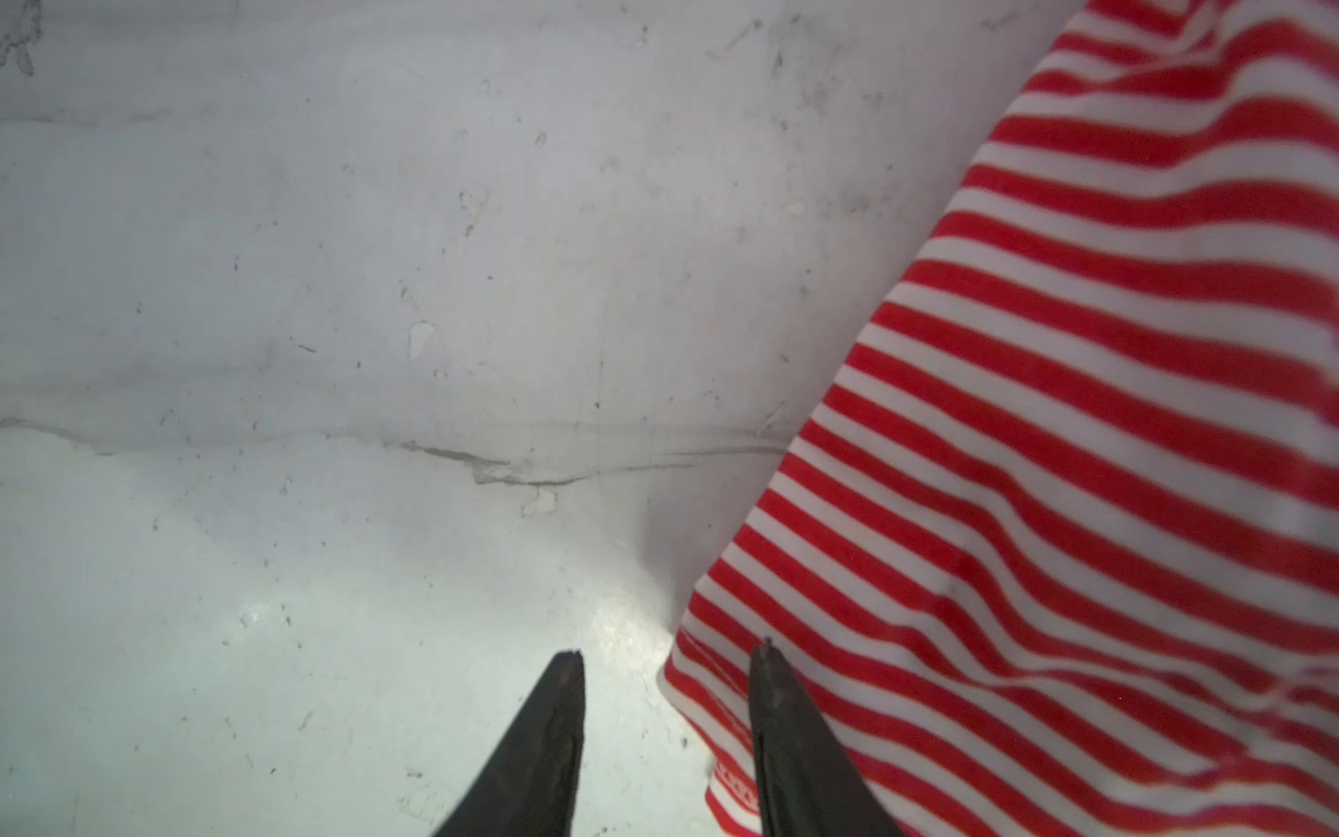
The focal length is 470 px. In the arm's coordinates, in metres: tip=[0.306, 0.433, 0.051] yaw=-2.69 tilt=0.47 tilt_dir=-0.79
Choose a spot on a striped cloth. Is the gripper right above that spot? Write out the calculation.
Striped cloth: at (1029, 559)
Going straight down, the gripper lands at: (673, 645)
Error right in the image ≈ 0.065 m
Error up in the image ≈ 0.027 m
Image right, in the arm's axes = (cos(yaw), sin(yaw)) = (cos(-2.69), sin(-2.69)) = (-0.900, -0.436)
Image up, in the arm's axes = (-sin(yaw), cos(yaw)) = (0.436, -0.900)
Move = error right × image right + error up × image up = 0.065 × (-0.900, -0.436) + 0.027 × (0.436, -0.900) = (-0.047, -0.053) m
Target = tip + move = (0.306, 0.433) + (-0.047, -0.053) = (0.259, 0.380) m
Distance to move = √((-0.047)² + (-0.053)²) = 0.071 m
Lined up (within 0.02 m)? 0.071 ≥ 0.02, so no
